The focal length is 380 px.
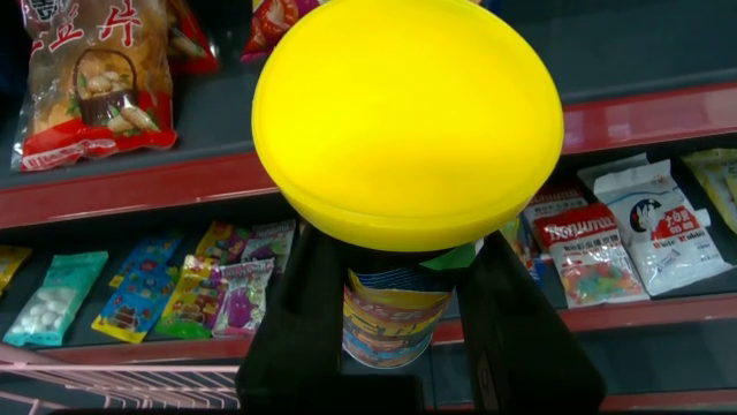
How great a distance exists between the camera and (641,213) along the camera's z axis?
2.098 feet

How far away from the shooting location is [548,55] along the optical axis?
0.337m

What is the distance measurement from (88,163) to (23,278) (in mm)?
722

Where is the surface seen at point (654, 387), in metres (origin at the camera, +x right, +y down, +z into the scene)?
(0.660, 0.406, 0.881)

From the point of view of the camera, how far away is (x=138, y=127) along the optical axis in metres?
0.345

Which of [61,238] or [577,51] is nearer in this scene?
[577,51]

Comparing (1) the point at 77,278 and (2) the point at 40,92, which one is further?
(1) the point at 77,278

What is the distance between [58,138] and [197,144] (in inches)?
5.74

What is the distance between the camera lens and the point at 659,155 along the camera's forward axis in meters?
0.726

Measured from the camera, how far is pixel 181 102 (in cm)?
40.9

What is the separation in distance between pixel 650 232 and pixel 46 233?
125.6 cm

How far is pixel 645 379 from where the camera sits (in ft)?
2.923

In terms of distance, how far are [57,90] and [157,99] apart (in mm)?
100

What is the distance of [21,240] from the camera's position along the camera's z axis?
87.6 cm

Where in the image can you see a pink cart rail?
(115, 380)

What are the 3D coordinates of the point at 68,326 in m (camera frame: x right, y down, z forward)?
(-0.595, 0.218, 0.720)

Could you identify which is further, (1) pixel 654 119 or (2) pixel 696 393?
(2) pixel 696 393

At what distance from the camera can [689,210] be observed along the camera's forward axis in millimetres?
632
